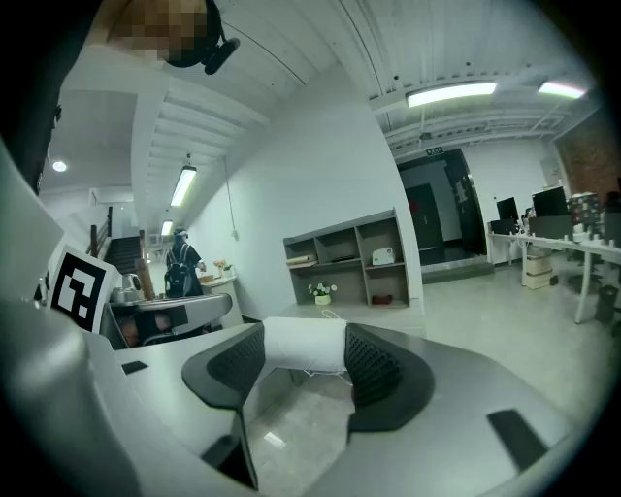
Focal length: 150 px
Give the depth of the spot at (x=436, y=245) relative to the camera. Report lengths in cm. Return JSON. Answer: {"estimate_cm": 285.9}
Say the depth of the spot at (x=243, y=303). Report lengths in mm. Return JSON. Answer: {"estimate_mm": 1889}
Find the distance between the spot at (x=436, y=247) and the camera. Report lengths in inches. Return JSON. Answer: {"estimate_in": 111.9}
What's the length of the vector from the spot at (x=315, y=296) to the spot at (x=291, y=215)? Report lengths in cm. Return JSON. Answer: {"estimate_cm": 71.3}
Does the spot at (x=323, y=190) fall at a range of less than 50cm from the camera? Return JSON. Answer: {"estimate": false}
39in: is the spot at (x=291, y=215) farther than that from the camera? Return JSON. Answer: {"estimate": true}
